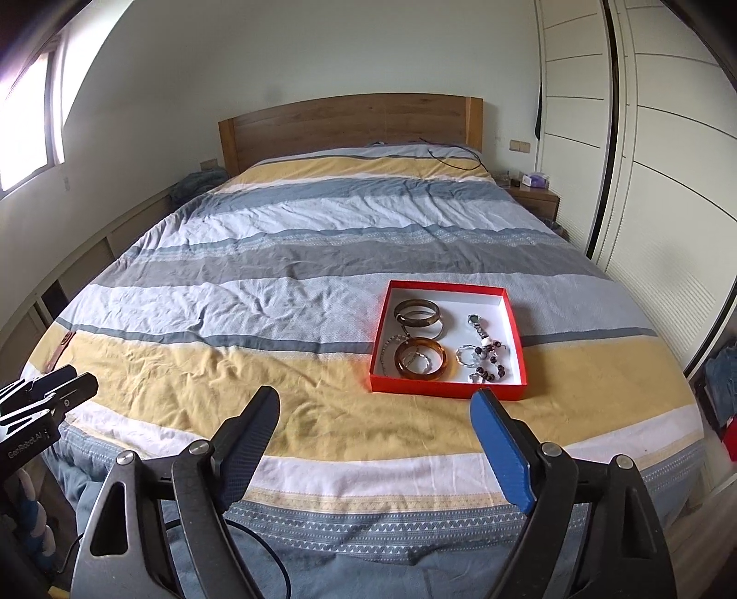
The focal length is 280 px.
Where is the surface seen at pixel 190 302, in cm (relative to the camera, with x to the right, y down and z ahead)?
(-41.0, -2.5, 53.2)

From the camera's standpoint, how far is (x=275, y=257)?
0.65 meters

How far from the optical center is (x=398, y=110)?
1.50 meters

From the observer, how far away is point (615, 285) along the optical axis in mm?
514

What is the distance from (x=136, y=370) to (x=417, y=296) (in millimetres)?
543

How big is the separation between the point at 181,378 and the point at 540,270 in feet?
2.41

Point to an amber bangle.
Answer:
[424,364]

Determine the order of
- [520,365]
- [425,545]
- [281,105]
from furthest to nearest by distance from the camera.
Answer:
[281,105] > [520,365] > [425,545]

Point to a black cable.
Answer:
(463, 169)

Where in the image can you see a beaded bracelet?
(488, 362)

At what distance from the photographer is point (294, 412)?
1.094 ft

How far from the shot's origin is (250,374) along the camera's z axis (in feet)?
1.26

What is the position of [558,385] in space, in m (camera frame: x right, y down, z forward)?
(0.258, 0.102, 0.332)

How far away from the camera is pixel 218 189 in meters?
1.39

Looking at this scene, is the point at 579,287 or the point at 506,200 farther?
the point at 506,200

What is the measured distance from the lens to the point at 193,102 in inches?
53.32

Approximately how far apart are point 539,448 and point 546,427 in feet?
0.95

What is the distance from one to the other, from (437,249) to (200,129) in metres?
2.13

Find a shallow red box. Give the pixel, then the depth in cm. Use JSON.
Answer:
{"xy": [445, 390], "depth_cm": 33.2}

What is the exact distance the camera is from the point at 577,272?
545 millimetres

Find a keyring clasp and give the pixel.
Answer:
(478, 325)

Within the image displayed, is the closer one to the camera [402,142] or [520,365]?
[520,365]
